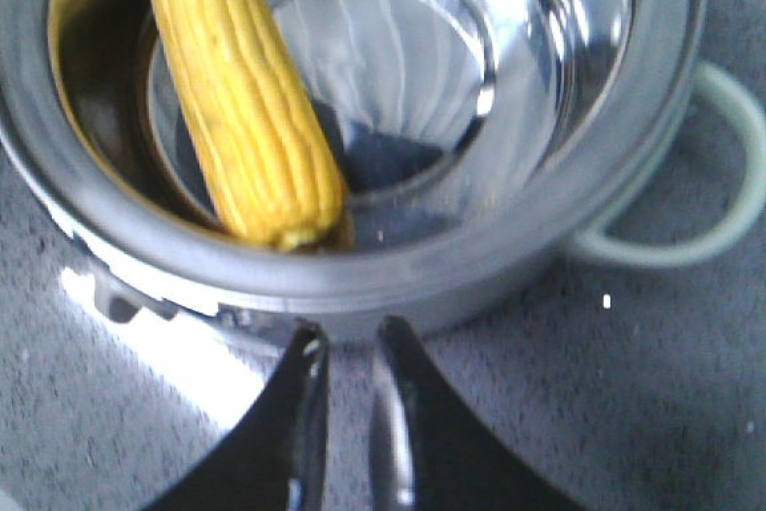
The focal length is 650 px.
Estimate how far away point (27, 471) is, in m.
0.304
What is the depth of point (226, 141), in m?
0.239
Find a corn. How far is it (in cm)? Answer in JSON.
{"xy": [274, 180], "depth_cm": 23.3}
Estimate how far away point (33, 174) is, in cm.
19.7
